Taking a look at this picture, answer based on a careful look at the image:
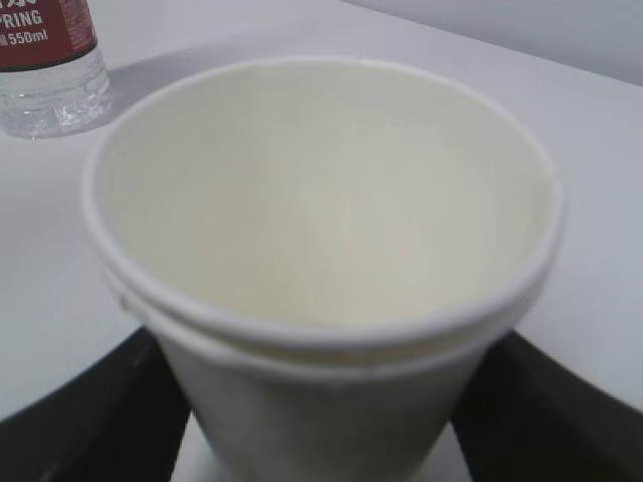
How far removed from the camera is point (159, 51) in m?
0.361

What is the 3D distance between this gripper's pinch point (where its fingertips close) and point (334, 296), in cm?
1.9

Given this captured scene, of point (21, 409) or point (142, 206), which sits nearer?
point (142, 206)

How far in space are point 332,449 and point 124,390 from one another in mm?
34

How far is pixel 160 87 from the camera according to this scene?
1.017 ft

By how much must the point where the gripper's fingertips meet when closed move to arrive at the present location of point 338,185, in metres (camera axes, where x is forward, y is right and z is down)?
(0.001, 0.005, -0.035)

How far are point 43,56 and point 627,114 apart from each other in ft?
1.014

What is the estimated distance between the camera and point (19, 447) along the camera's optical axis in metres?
0.063

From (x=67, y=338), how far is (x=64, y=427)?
3.96 inches

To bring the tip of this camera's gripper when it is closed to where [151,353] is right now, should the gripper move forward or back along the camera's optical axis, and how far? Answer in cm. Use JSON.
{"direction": "back", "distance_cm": 3.1}

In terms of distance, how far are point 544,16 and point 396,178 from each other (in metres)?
0.313

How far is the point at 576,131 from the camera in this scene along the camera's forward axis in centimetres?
26.8

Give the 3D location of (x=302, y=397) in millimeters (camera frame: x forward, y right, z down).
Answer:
(66, -3, 23)

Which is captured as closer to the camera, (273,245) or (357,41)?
(273,245)

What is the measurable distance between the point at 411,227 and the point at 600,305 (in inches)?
3.70

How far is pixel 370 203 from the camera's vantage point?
122 mm

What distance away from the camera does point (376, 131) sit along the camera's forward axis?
0.112 m

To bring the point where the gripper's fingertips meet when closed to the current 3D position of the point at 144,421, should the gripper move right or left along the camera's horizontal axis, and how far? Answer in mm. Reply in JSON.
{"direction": "left", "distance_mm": 29}

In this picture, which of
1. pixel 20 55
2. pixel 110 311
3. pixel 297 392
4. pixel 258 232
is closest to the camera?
pixel 297 392

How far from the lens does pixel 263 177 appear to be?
11.7 centimetres

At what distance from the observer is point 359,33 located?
39.5 centimetres

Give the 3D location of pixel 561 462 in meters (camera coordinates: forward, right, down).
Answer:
(0.067, 0.032, 0.032)

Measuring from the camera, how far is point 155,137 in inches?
3.69

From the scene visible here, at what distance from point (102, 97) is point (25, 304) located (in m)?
0.141

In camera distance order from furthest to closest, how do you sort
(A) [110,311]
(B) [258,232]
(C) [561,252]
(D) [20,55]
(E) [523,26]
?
(E) [523,26] → (D) [20,55] → (C) [561,252] → (A) [110,311] → (B) [258,232]

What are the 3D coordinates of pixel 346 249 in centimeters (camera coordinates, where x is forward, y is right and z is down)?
(13.1, 0.6, 0.7)

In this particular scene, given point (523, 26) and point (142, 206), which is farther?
point (523, 26)
